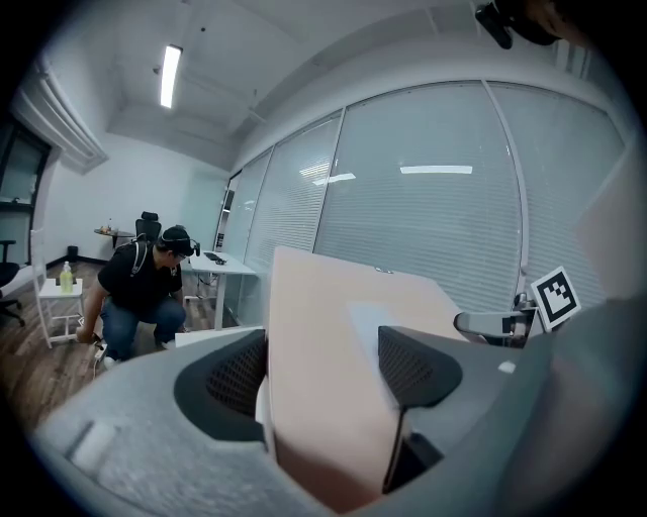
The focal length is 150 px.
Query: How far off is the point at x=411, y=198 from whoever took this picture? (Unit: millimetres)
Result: Approximately 663 mm.
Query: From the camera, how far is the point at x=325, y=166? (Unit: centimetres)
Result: Approximately 107.4 cm.
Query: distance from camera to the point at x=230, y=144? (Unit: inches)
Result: Approximately 113.4 in.
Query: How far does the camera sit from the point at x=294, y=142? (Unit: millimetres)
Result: Approximately 1438 mm.
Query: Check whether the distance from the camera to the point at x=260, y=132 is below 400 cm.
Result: Yep.
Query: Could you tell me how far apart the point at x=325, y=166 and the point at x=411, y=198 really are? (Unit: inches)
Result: Approximately 28.2 in.
